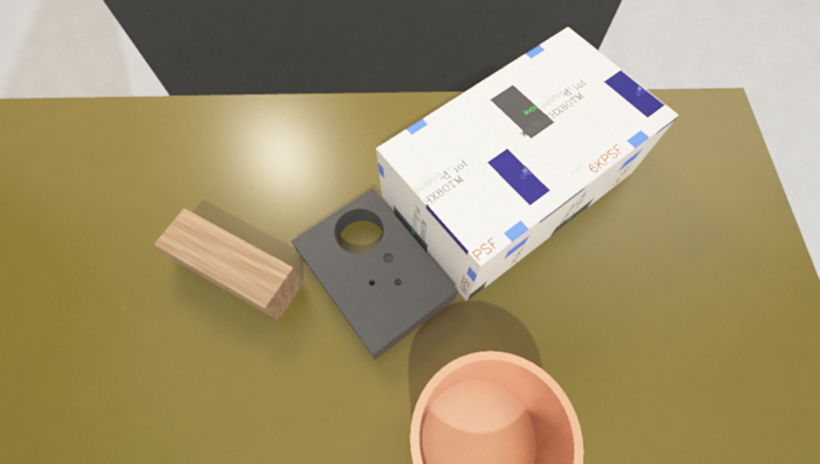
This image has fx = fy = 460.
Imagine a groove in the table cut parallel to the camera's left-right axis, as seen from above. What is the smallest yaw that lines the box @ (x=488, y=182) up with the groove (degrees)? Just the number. 38
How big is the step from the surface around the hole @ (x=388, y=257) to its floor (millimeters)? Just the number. 3
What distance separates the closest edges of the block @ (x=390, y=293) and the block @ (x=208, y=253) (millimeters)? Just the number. 10
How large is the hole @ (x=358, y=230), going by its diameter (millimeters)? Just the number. 40
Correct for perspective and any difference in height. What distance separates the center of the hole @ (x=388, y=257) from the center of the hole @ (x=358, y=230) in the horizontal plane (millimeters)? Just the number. 33
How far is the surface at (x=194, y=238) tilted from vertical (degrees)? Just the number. 90
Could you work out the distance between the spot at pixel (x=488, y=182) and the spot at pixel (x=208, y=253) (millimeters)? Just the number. 214
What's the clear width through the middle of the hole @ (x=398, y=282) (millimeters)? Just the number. 5
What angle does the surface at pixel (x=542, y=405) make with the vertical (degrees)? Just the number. 2
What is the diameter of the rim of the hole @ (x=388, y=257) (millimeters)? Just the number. 8
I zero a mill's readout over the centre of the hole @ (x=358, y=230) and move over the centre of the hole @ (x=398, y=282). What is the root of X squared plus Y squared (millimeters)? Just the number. 53
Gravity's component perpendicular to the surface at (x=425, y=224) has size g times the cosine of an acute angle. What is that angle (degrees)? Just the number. 90
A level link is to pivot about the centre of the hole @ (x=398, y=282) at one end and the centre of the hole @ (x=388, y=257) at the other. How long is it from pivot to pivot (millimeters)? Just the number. 21
